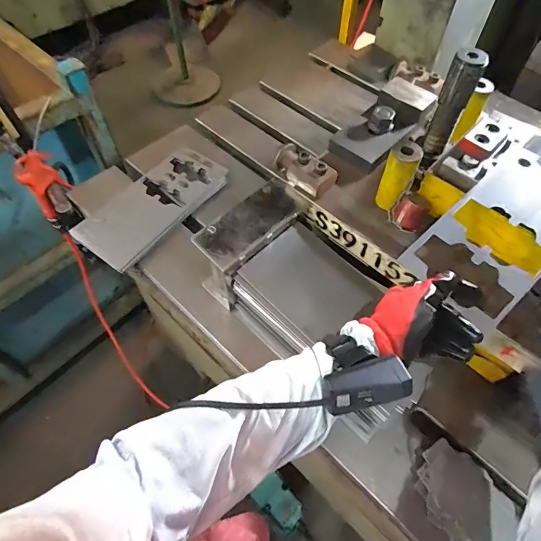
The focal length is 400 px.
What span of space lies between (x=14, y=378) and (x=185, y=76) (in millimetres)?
1993

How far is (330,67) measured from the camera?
100.8 cm

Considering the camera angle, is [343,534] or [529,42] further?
[529,42]

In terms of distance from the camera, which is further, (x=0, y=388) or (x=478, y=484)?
(x=0, y=388)

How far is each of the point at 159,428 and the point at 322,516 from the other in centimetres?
115.7

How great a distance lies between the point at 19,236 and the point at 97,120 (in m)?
0.386

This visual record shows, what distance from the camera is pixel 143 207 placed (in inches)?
28.21

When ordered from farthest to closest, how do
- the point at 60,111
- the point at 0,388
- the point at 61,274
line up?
1. the point at 0,388
2. the point at 61,274
3. the point at 60,111

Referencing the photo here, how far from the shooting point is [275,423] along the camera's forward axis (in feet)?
1.095

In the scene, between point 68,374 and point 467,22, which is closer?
point 467,22

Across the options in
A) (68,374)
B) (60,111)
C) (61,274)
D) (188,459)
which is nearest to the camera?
(188,459)

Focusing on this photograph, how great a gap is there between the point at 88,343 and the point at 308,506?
0.990m

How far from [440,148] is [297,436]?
1.424 feet

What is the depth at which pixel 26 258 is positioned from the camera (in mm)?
1113

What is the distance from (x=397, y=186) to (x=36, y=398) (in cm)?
160.4

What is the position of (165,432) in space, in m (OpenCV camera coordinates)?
(-0.080, 0.123, 0.315)

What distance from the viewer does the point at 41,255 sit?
114.3 cm

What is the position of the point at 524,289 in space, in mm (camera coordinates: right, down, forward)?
(269, 19, 407)

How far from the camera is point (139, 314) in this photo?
1719 millimetres

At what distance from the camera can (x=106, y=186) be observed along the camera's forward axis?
0.756 m

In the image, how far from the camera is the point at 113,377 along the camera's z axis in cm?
165.9

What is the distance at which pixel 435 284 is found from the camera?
402 mm

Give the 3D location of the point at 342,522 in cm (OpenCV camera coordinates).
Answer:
(22.4, 76.9, 124.8)
